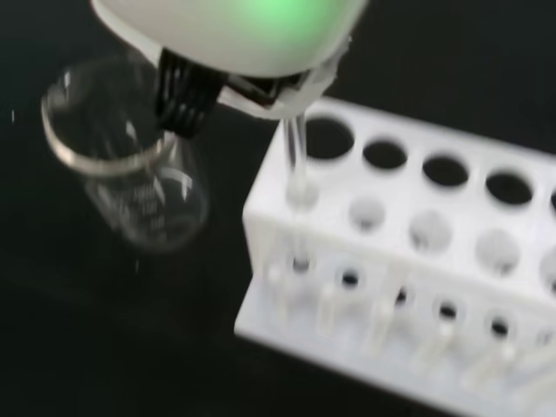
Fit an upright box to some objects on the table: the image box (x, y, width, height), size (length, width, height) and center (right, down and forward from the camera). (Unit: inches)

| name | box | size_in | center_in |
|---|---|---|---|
| clear glass beaker | [42, 55, 166, 197] | [2.7, 2.3, 3.9] | [-3.1, -0.9, 11.8] |

